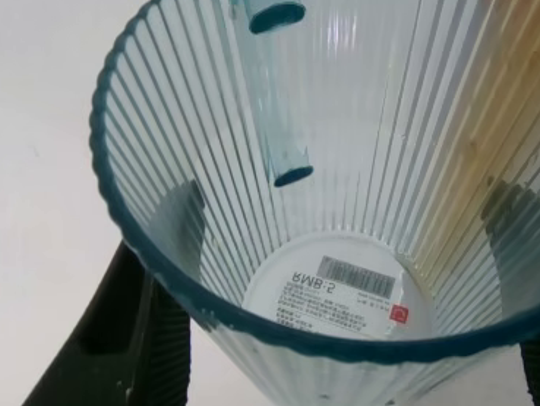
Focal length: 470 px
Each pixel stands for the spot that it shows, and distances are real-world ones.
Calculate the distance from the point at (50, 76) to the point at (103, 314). Approx. 28.9 centimetres.
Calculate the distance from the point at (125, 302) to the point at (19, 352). Approx. 46.8 centimetres.
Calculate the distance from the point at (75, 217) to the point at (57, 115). Approx. 8.8 centimetres.
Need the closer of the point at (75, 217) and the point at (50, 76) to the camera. The point at (50, 76).
